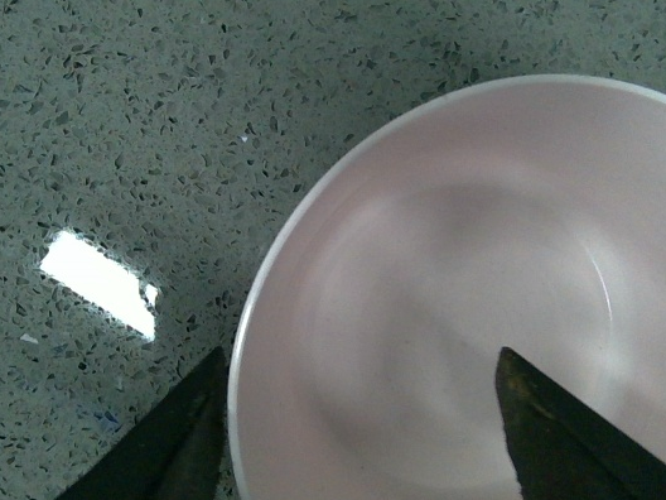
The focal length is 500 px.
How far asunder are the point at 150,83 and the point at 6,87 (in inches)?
1.36

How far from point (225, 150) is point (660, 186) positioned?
0.326 ft

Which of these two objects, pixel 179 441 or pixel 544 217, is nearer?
pixel 179 441

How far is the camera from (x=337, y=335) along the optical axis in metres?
0.130

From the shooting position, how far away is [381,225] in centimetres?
13.1

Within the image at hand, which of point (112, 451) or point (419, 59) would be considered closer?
point (112, 451)

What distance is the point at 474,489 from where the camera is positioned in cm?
13.8

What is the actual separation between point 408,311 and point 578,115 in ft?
0.199

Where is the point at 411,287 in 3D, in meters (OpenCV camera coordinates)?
(0.020, 0.010, 0.132)

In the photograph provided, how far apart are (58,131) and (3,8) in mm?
32

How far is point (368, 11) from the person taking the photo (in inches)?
5.04

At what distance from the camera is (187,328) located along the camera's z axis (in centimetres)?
12.7

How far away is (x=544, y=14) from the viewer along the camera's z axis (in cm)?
13.4

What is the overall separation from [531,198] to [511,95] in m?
0.052

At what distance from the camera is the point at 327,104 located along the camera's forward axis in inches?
5.03

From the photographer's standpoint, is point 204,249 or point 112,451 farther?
point 204,249

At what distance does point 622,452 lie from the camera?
0.072m

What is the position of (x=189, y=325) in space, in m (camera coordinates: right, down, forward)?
(-0.037, 0.019, 0.127)

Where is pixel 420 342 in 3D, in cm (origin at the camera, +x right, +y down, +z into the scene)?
(2.3, 2.4, 13.3)

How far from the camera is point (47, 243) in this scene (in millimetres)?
121

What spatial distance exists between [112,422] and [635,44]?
0.170 metres
